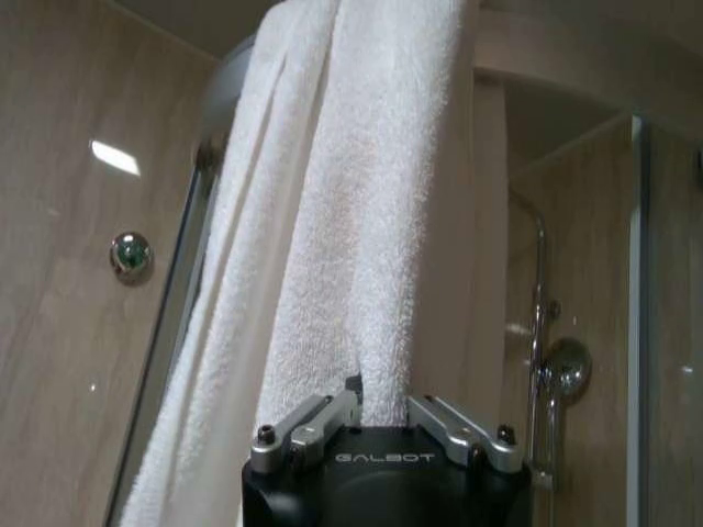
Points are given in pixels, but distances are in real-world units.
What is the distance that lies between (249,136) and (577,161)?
0.93 meters

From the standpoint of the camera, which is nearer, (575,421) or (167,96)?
(575,421)

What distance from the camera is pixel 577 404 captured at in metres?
0.80

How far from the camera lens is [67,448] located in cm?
80.2

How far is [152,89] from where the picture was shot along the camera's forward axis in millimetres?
960

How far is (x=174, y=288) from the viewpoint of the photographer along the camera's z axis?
54.6cm

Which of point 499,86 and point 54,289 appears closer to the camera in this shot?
point 499,86

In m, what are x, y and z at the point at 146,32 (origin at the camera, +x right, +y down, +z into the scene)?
(-0.571, -0.479, 0.974)

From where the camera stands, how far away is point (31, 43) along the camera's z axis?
2.856ft

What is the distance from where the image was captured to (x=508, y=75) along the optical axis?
306 mm

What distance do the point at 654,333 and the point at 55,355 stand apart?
107.9 centimetres

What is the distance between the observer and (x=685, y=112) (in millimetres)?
320

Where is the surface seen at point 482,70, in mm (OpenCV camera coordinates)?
(108, -124, 304)

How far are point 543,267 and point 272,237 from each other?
0.89 meters

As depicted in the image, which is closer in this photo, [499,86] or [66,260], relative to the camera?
[499,86]

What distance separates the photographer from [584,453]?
76.5 centimetres

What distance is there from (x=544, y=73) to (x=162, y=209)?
91.8cm

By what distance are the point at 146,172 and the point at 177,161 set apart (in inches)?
3.06

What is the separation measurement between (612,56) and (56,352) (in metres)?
1.08

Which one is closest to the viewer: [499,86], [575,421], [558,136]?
[499,86]

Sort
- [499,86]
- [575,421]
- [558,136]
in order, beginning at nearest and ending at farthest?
[499,86]
[575,421]
[558,136]

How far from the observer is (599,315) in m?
0.80

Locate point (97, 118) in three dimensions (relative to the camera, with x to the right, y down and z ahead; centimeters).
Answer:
(-65.6, -28.2, 90.4)
